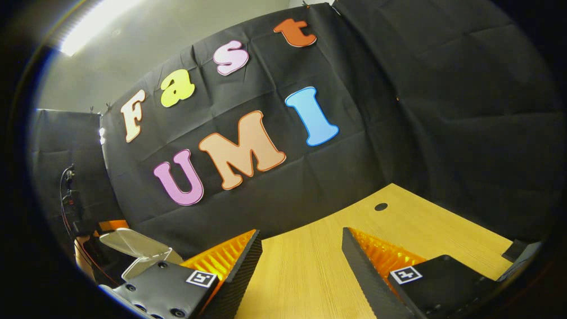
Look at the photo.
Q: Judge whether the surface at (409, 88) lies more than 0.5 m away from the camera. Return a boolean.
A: True
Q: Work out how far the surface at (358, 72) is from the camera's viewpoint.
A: Depth: 0.991 m.
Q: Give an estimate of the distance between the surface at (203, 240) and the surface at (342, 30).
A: About 1.917 m.
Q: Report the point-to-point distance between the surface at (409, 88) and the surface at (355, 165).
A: About 0.635 m apart.
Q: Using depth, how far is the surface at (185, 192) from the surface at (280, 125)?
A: 0.732 m
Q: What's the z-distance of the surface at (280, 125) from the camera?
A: Depth: 1.014 m.
